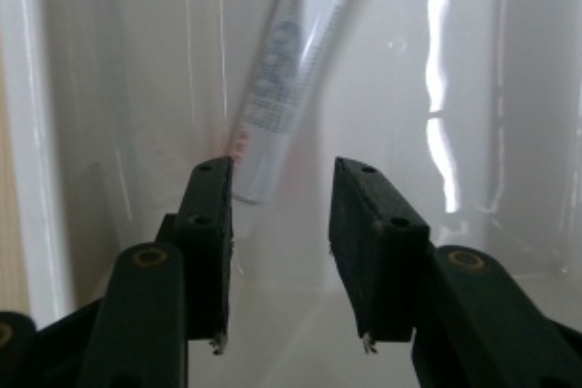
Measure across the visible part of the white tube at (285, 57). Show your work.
Actual size ≈ 2.3 cm
Edges: (265, 50), (315, 69)
Apparent size = √((315 − 265)² + (69 − 50)²) = 53 px
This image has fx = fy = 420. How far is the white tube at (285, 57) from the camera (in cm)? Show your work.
Depth = focal length × actual size ÷ apparent size = 420 × 2.3 ÷ 53 = 18.2 cm
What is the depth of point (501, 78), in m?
0.176
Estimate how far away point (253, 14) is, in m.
0.180
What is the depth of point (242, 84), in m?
0.186
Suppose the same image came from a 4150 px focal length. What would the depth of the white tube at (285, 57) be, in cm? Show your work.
Depth = focal length × actual size ÷ apparent size = 4150 × 2.3 ÷ 53 = 180.1 cm
